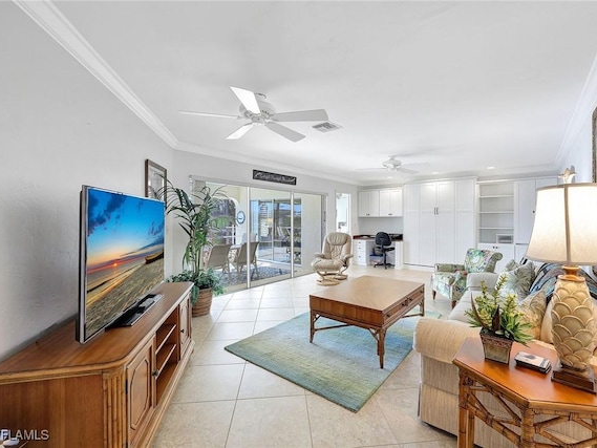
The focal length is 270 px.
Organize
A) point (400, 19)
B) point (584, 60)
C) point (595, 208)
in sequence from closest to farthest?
point (595, 208)
point (400, 19)
point (584, 60)

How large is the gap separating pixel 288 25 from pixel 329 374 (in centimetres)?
253

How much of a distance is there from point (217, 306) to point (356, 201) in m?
5.15

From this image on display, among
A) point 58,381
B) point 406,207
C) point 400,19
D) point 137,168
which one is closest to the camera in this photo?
point 58,381

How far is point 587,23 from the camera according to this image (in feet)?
4.73

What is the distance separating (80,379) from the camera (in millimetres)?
1236

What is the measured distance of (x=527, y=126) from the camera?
304 cm

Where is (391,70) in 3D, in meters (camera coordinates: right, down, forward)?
(0.70, -1.13, 1.97)

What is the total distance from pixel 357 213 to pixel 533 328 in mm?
6542

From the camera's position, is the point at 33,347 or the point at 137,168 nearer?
the point at 33,347

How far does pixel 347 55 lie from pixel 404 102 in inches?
37.5

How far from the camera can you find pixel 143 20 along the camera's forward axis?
1566mm

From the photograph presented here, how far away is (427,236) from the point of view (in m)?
6.59

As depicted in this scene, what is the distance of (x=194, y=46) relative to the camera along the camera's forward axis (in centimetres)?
178

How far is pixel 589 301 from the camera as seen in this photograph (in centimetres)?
102

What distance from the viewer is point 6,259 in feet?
4.43

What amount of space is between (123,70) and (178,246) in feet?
8.14

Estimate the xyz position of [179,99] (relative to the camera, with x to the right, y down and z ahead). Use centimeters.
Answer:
(-108, -115, 256)

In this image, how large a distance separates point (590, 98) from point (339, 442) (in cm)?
331

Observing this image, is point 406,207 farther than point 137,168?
Yes

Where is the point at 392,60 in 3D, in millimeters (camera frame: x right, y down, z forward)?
(658, -1130, 1844)

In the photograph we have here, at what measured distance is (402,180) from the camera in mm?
7072

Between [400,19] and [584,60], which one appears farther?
[584,60]
